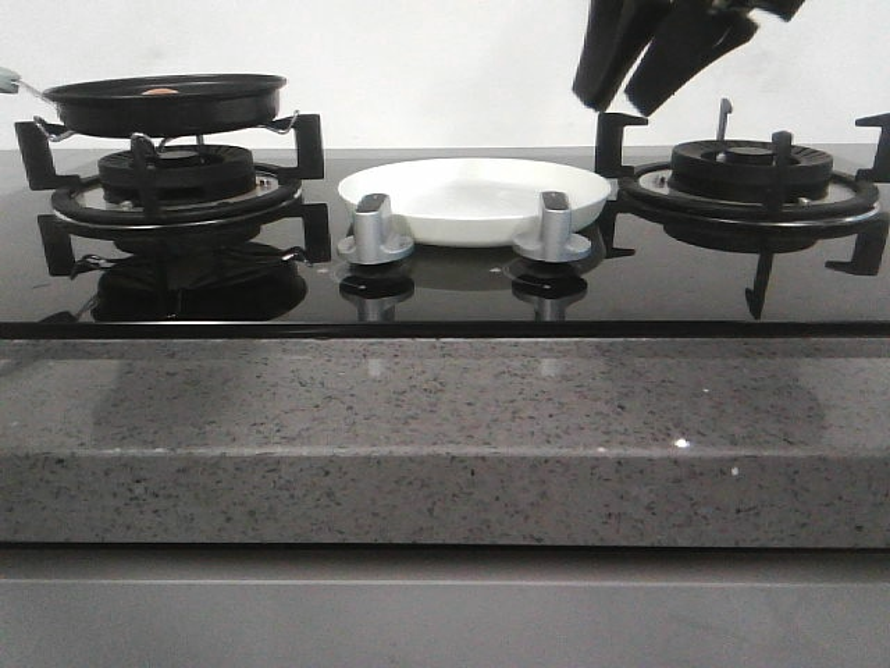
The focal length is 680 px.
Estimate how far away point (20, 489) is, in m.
0.241
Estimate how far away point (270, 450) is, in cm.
23.4
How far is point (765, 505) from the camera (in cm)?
23.7
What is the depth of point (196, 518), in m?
0.244
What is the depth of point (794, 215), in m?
0.441
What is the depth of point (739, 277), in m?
0.837
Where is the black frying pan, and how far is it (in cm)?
(153, 105), 43.3 cm
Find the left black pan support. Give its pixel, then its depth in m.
(36, 137), 0.501 m
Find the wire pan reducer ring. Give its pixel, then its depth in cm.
(291, 124), 51.7 cm
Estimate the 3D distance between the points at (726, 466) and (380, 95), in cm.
64.2
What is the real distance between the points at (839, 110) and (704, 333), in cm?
61.1
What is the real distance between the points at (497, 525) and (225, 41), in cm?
69.0
